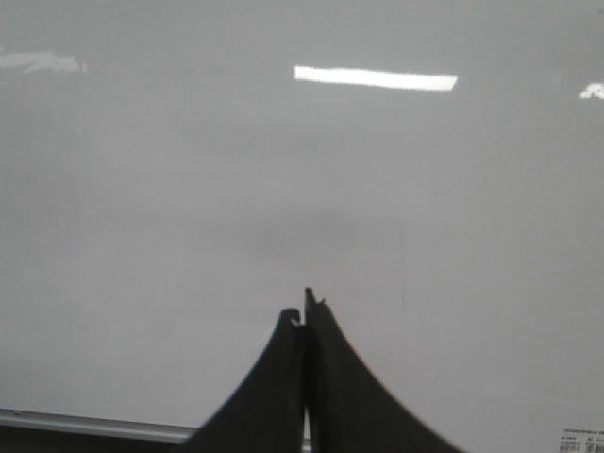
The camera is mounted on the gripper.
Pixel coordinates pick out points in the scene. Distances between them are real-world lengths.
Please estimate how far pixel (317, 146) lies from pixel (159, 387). Approximately 26.8 cm
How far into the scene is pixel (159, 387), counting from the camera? Approximately 43.7 cm
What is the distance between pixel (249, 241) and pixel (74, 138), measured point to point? Approximately 16.8 cm
